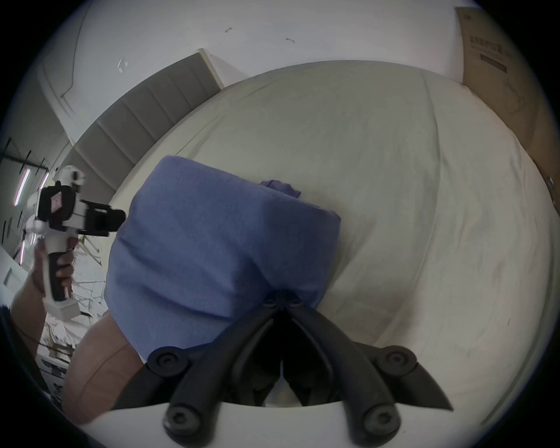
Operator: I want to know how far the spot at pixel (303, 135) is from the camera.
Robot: 7.4 in or so.
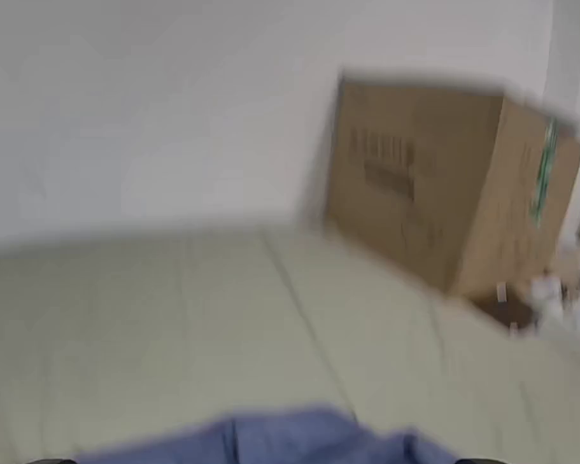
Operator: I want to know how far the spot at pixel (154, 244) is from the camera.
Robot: 36.8 in or so.
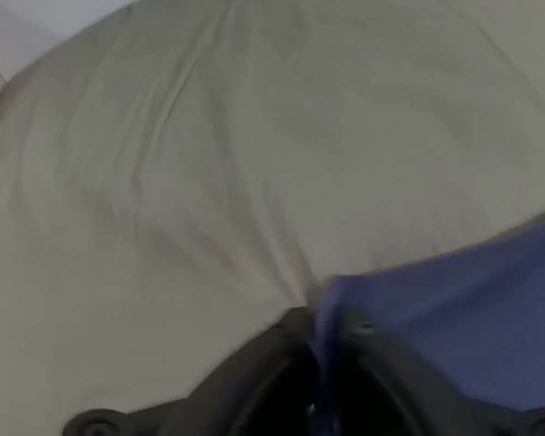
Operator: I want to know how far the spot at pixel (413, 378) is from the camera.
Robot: 2.4 in or so.
